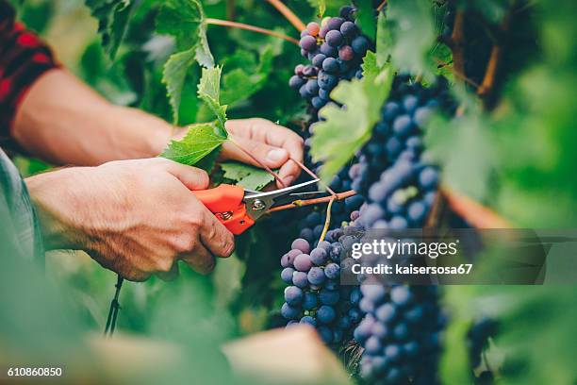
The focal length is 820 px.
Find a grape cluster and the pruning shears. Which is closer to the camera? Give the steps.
Grape cluster: pixel (399, 129), depth ≈ 48.4 cm
Pruning shears: pixel (245, 203), depth ≈ 62.5 cm
Compare the depths: 48.4 < 62.5
Answer: grape cluster
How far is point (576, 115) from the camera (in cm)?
42.6
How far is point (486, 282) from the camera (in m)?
0.466
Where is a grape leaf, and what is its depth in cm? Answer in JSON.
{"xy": [350, 117], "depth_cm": 48.4}
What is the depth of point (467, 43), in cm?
50.3
